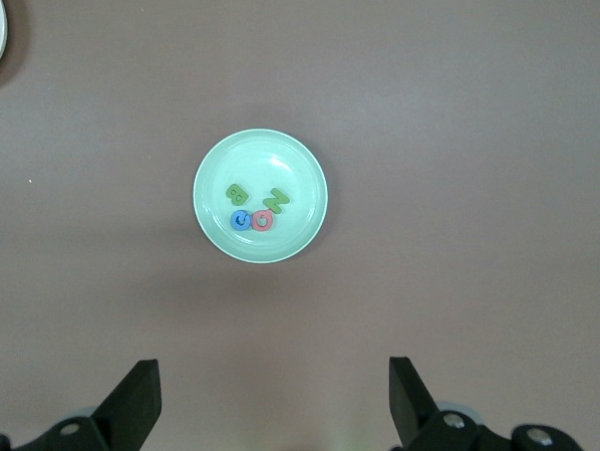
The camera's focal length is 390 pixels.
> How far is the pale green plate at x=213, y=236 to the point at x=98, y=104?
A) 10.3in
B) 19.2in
A
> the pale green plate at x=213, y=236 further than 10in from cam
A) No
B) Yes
B
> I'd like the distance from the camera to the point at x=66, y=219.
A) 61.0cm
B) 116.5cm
A
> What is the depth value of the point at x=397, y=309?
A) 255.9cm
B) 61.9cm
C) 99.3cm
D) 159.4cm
B
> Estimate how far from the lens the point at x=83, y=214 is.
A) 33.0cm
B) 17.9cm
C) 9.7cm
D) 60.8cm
D
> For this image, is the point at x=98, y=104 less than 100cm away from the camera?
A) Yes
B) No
A
